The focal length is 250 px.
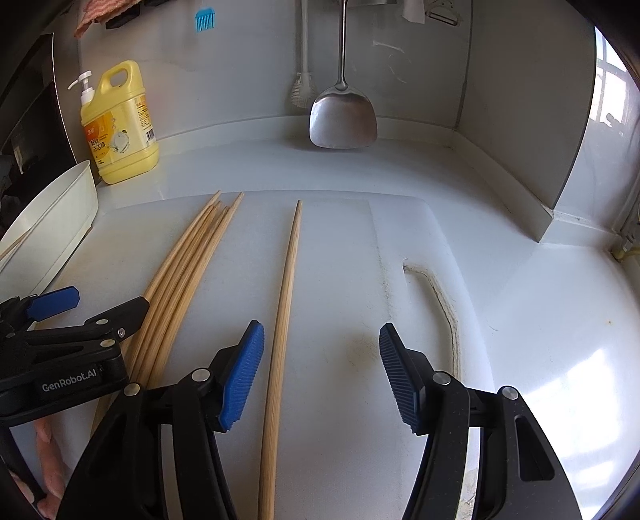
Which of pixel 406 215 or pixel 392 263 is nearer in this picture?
pixel 392 263

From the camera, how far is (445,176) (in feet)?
0.93

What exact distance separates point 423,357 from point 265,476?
0.09 meters

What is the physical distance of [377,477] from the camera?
0.08 meters

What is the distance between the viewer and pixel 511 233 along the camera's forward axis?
212mm

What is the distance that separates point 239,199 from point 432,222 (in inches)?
6.88

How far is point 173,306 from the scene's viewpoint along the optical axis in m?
0.13

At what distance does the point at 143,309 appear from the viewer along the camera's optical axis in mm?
120

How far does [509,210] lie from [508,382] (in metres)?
0.24

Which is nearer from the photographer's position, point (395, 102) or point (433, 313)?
point (433, 313)

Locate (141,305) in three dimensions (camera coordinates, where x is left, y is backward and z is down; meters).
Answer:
(0.109, -0.119, 0.020)

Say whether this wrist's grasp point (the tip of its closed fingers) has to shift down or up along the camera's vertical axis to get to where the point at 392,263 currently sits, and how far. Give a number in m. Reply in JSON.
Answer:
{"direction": "up", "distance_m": 0.043}

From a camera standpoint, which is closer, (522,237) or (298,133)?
(522,237)

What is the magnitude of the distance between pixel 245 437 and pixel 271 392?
0.03 m

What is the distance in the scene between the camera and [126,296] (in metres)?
0.14

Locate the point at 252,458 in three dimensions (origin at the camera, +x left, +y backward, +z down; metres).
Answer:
(0.032, -0.086, 0.085)

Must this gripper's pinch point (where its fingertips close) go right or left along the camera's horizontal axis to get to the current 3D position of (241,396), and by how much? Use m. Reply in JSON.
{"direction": "left", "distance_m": 0.031}

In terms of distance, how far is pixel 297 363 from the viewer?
0.12 m

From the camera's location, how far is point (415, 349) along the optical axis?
0.406 ft

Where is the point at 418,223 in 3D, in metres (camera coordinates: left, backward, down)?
(-0.082, -0.196, -0.042)

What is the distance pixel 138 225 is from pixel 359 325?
0.777 ft

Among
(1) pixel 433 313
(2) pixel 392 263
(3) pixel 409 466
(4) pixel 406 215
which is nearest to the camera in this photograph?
(3) pixel 409 466

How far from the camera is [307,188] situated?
0.25 metres

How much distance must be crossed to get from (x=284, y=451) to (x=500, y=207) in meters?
0.33

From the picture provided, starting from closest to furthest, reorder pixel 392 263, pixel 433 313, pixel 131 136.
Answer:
pixel 433 313
pixel 392 263
pixel 131 136

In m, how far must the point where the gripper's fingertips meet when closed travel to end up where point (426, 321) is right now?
0.06

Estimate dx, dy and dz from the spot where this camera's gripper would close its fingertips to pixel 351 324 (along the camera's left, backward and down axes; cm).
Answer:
(-1.6, -0.5, -0.8)
